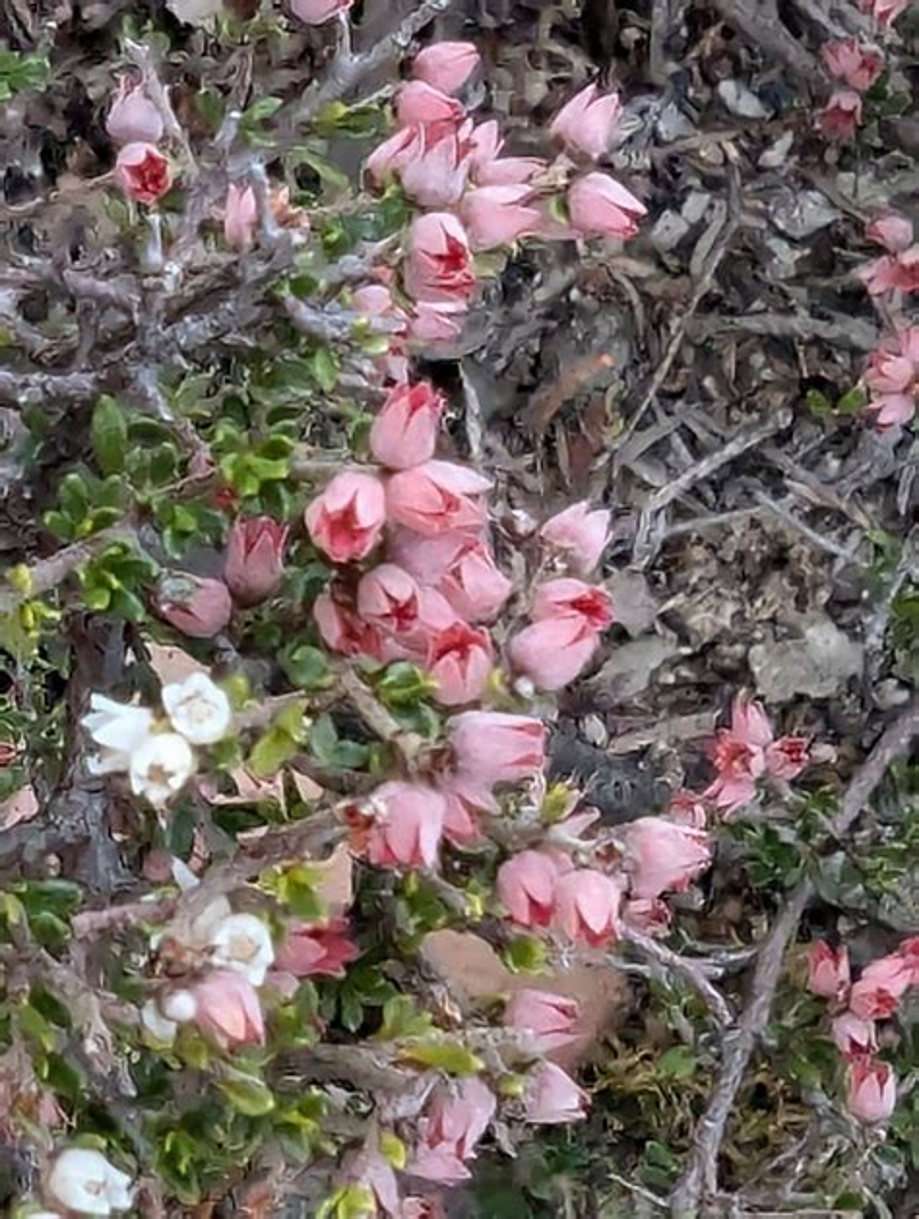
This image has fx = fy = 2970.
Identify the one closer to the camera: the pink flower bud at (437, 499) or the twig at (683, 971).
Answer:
the pink flower bud
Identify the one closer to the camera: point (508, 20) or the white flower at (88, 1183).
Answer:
the white flower at (88, 1183)
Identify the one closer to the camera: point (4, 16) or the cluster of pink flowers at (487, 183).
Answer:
the cluster of pink flowers at (487, 183)
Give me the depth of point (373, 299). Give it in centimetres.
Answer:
approx. 25.3 centimetres
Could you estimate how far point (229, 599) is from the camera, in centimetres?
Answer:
approx. 24.4 centimetres
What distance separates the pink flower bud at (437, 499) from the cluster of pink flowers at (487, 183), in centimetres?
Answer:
approx. 4.3 centimetres
